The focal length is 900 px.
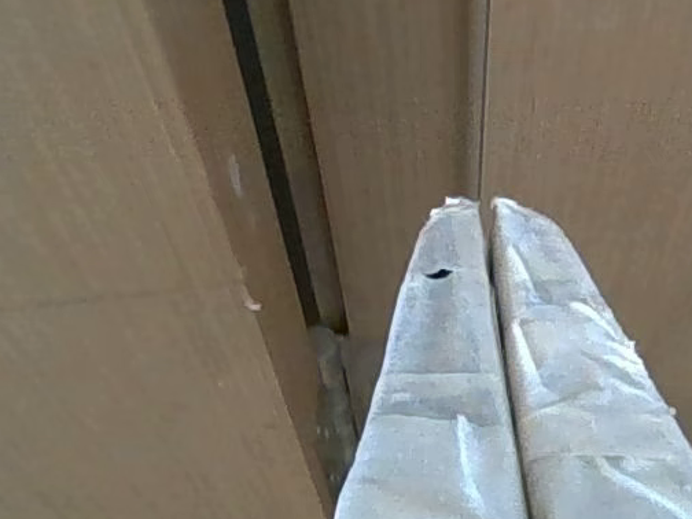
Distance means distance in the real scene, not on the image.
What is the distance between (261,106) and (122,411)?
0.14 metres

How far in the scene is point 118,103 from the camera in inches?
8.80

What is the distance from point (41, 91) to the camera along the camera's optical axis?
0.724 ft

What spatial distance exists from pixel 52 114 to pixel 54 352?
0.12 m

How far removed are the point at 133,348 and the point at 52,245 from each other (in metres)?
0.06

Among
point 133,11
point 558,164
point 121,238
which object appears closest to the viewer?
point 133,11

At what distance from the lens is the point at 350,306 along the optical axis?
0.43 metres

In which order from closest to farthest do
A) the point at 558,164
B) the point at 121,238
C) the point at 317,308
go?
1. the point at 121,238
2. the point at 558,164
3. the point at 317,308

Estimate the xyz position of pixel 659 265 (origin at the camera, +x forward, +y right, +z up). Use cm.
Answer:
(37.1, 13.3, -0.3)

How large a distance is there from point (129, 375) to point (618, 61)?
207mm

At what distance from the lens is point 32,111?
8.94 inches

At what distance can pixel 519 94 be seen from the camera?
0.955 feet

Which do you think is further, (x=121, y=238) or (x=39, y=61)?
(x=121, y=238)

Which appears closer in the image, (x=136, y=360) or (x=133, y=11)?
(x=133, y=11)

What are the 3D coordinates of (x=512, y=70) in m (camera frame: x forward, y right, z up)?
(0.283, 0.054, 0.060)

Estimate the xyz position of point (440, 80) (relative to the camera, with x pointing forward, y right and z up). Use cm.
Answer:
(30.6, 3.3, 6.1)

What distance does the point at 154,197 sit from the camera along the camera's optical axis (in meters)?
0.25

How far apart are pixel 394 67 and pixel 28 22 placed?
0.434 feet

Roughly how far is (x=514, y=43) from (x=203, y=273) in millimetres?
120

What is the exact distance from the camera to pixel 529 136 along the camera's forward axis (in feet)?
1.01

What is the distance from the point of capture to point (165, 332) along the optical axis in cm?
31.5

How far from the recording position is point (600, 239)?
1.169 feet
